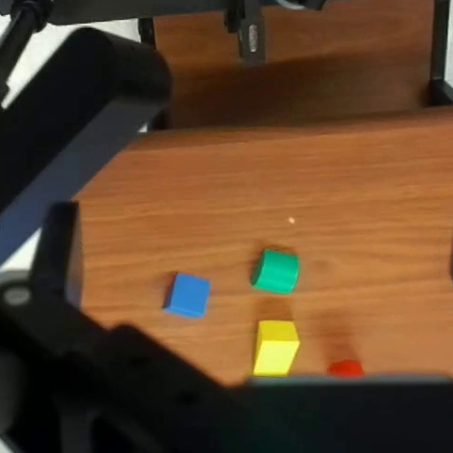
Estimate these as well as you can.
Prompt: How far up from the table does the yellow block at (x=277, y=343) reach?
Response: about 0.6 inches

